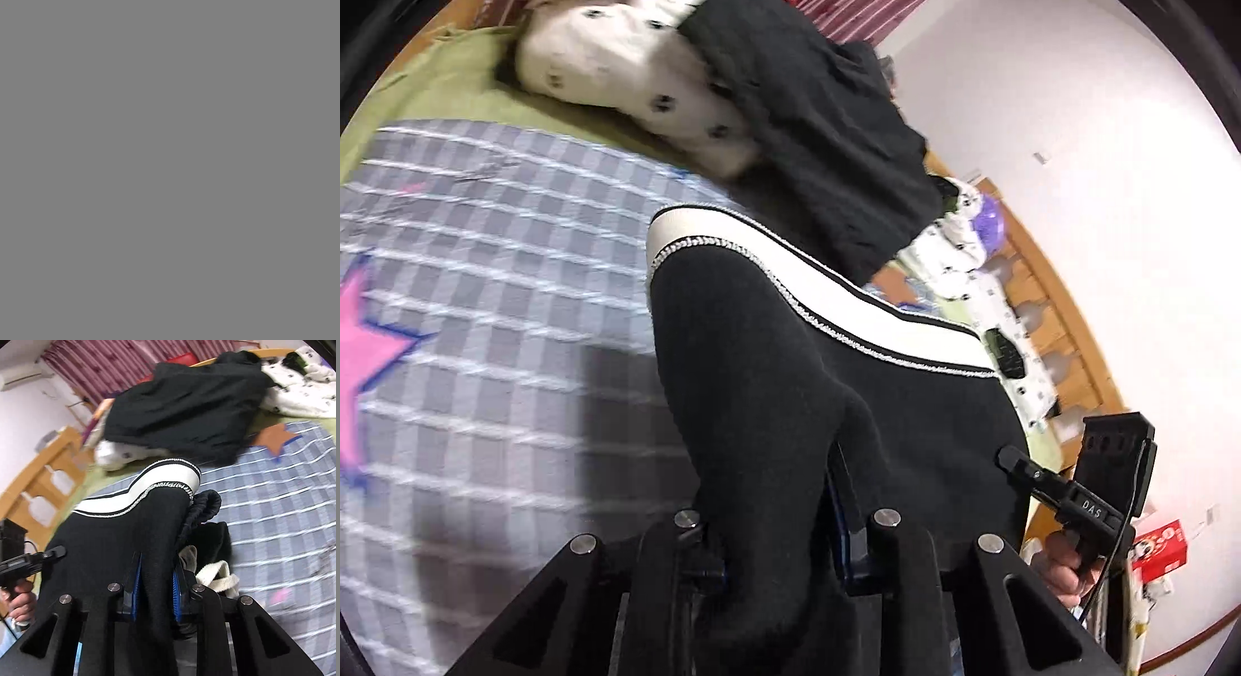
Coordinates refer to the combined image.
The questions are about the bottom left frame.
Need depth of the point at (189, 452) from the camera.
37.6 centimeters
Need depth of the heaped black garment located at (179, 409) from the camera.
35.5 centimeters
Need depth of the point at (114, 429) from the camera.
47.3 centimeters
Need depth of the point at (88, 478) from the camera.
99.5 centimeters
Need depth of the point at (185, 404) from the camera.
34.6 centimeters
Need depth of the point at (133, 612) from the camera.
6.0 centimeters
